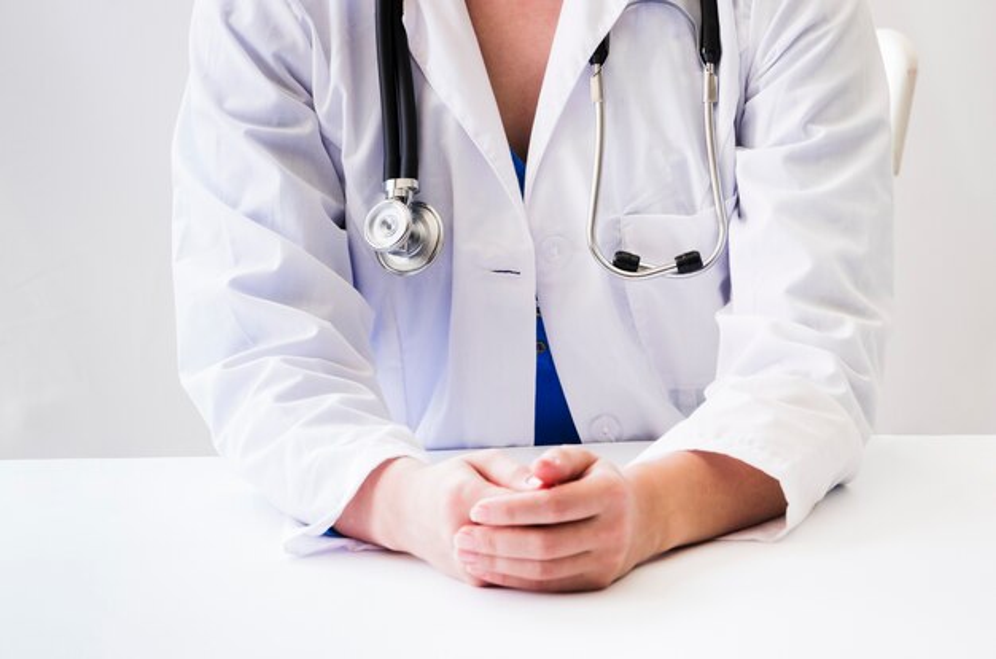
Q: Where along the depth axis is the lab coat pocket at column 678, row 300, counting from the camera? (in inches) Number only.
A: 54.3
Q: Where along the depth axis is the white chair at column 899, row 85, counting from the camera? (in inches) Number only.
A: 62.6
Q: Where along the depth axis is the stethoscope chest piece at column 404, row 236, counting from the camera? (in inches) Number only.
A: 51.4
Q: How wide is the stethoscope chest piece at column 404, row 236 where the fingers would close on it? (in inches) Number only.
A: 2.1
